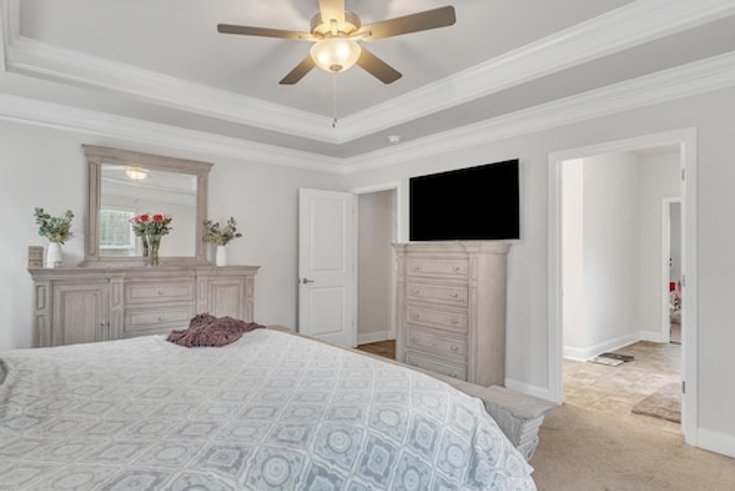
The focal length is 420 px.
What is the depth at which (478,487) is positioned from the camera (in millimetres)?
1461

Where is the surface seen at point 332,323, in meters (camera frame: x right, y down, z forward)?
(-0.47, 1.00, 5.32)

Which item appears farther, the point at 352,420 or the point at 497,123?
the point at 497,123

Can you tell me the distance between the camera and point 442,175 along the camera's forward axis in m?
4.53

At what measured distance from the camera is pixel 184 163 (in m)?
4.19

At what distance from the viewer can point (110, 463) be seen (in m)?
0.94

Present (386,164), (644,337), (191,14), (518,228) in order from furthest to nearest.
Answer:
(644,337)
(386,164)
(518,228)
(191,14)

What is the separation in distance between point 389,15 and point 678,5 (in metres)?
1.58

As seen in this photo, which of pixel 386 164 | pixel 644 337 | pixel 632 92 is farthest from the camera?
pixel 644 337

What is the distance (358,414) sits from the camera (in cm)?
133

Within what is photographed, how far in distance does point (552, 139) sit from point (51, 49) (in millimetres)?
3935

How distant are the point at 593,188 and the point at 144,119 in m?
5.13

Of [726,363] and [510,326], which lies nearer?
[726,363]

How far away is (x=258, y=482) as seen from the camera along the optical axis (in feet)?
3.31

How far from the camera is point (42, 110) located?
3410 mm

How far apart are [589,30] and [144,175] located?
12.4 feet

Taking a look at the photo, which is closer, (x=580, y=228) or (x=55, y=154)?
(x=55, y=154)

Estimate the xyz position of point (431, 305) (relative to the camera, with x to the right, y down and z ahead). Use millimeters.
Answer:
(602, 594, 4154)

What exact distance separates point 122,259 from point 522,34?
3.74 metres

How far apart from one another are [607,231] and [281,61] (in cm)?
466

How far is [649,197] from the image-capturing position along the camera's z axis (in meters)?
6.48

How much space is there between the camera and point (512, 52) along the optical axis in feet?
10.5

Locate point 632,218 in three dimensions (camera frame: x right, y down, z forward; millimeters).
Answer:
(3656, -356, 6308)
